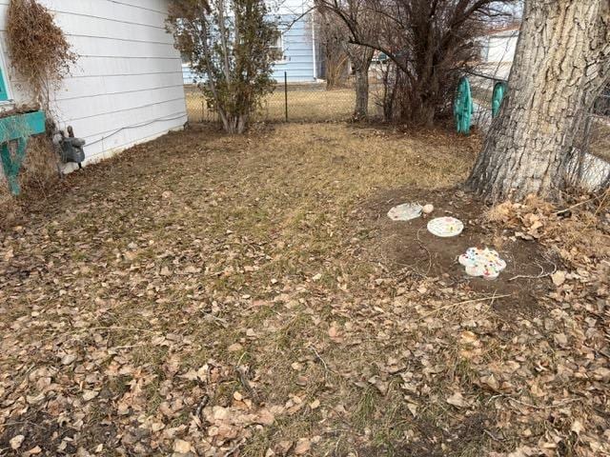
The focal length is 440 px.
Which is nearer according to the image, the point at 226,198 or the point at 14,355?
the point at 14,355

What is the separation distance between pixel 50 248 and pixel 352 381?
3.12 meters

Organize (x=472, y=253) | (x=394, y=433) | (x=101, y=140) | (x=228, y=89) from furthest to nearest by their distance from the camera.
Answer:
1. (x=228, y=89)
2. (x=101, y=140)
3. (x=472, y=253)
4. (x=394, y=433)

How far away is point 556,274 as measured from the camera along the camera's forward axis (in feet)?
10.6

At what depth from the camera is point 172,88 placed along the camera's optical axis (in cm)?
934

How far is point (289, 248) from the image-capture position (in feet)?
13.5

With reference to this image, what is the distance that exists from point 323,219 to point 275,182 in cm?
147

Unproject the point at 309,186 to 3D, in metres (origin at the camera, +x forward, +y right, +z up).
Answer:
(5.76, 0.06, 0.56)

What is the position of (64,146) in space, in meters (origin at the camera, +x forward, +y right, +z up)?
(5.79, -3.20, 1.10)

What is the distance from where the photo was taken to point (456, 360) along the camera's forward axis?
2.67 meters

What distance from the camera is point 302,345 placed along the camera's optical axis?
2883 mm

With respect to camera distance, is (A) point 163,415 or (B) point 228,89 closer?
(A) point 163,415

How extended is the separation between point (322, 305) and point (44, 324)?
6.49 feet

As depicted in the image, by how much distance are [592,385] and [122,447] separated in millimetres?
2581

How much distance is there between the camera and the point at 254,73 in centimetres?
867

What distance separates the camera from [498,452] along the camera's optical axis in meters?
2.13

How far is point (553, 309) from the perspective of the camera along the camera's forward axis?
9.82 ft

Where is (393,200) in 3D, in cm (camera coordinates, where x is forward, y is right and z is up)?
(468, 95, 30)

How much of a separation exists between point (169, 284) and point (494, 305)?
2.50m

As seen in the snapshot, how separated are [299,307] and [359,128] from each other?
7164 millimetres

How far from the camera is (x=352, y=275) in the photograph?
3.61 m

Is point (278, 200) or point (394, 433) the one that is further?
point (278, 200)

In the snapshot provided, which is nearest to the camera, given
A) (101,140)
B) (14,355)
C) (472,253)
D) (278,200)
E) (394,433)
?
(394,433)
